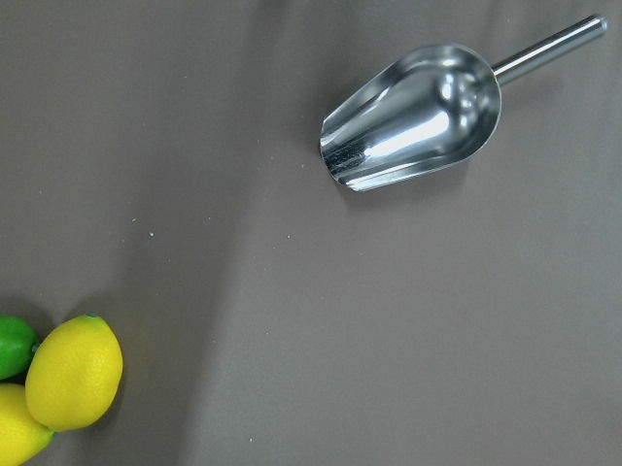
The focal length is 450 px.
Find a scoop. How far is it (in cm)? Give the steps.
Pixel: (426, 114)
Endpoints: (435, 45), (491, 133)
Size in the image = √((491 - 435)² + (133 - 45)²) = 104 px
Physical size ≈ 8.3 cm
Distance = focal length · physical size / size in the image = 450 · 8.3 / 104 = 35.9 cm
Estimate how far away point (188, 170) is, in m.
0.389
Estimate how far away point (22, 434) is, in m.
0.338
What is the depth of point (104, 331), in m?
0.353
